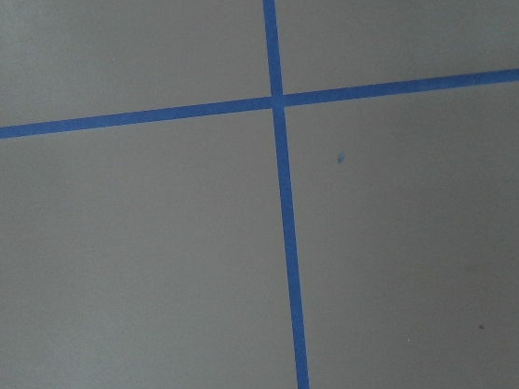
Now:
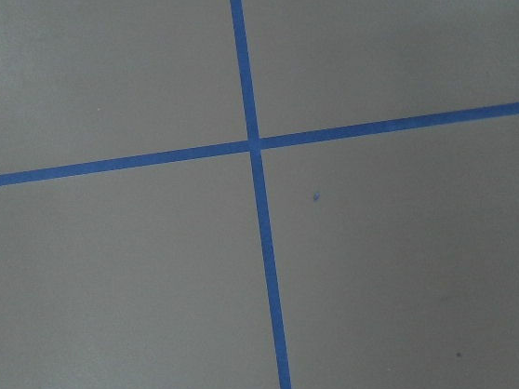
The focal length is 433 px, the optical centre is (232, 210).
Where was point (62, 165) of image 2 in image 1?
[74, 117]
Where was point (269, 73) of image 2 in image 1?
[296, 25]
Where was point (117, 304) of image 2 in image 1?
[129, 265]
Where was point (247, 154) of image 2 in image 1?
[270, 111]
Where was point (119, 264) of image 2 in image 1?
[131, 223]
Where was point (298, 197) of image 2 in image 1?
[321, 158]
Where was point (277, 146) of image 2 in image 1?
[302, 104]
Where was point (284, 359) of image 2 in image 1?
[300, 326]
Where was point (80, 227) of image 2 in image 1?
[91, 183]
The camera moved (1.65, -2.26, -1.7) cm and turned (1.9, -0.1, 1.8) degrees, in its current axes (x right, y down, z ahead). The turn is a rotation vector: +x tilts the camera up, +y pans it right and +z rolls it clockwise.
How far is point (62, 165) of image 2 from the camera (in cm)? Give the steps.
In image 1: (74, 117)
Lens distortion: small
With the camera's turn undone = (74, 117) rotated by (-1.9, 0.1, -1.8) degrees = (73, 137)
Disparity in y = 137 - 165 = -28 px
Pixels from centre = 137 - 210 = -73 px
Depth = (focal length · move down - pixels from centre · move ahead) / disparity = (433 · (-2.26) - (-73) · (-1.7)) / (-28) = (-978.58 - 124.1) / (-28) = -1102.68 / (-28) = 39.4 cm
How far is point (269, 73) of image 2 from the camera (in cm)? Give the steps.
In image 1: (296, 25)
Lens distortion: small
With the camera's turn undone = (296, 25) rotated by (-1.9, 0.1, -1.8) degrees = (290, 40)
Disparity in y = 40 - 73 = -33 px
Pixels from centre = 40 - 210 = -170 px
Depth = (focal length · move down - pixels from centre · move ahead) / disparity = (433 · (-2.26) - (-170) · (-1.7)) / (-33) = (-978.58 - 289) / (-33) = -1267.58 / (-33) = 38.4 cm
